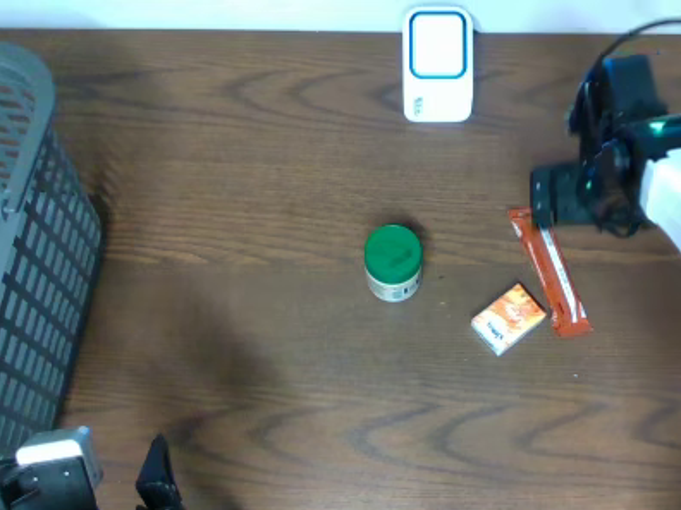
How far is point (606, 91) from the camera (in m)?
0.722
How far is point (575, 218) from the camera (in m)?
0.814
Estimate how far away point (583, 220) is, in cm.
81.5
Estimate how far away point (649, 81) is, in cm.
70.4
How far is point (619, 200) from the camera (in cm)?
74.2
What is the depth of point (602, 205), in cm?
77.4
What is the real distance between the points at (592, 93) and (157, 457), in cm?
49.9
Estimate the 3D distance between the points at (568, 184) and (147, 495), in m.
0.510
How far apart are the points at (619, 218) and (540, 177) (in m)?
0.093
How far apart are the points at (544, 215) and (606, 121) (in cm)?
14.1
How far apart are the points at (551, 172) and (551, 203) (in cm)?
3.4
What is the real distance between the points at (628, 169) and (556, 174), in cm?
16.8
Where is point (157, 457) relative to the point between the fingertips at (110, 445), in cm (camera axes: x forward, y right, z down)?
-4.1, 5.0, 0.2
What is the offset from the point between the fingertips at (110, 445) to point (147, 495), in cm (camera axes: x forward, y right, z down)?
-6.7, 5.1, 2.3
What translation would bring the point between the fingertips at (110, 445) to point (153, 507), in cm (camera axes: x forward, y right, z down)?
-6.3, 5.4, 3.3
